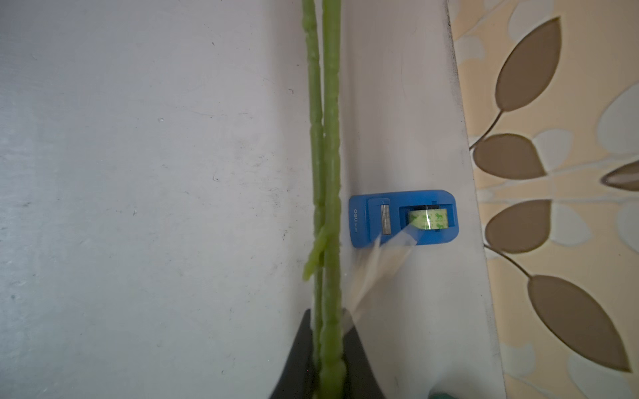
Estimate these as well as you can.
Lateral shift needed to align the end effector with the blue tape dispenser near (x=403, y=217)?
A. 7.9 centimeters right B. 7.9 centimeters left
A.
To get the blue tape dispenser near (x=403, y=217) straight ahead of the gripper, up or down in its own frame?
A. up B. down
B.
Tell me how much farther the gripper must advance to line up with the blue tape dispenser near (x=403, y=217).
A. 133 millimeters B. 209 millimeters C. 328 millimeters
A.
